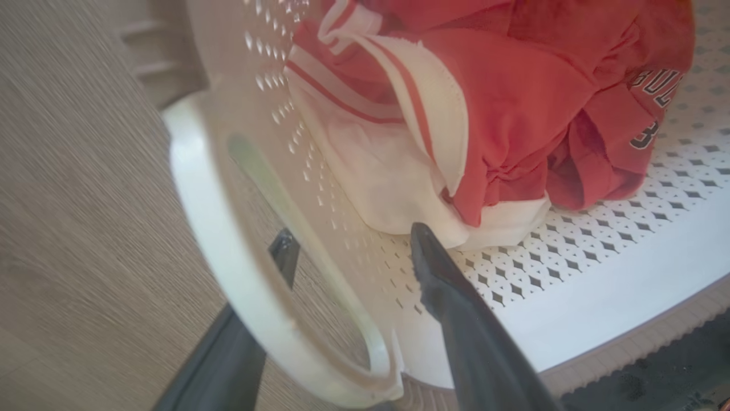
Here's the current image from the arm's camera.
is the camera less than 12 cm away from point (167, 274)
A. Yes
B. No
B
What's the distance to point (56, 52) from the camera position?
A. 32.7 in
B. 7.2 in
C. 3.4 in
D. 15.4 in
B
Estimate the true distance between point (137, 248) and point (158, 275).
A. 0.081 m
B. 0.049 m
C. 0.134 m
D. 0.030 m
D
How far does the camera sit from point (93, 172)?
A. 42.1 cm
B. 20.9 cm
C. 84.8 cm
B
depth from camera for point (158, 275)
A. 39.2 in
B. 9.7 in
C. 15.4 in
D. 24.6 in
B
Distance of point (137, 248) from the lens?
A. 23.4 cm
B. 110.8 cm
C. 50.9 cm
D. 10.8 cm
A
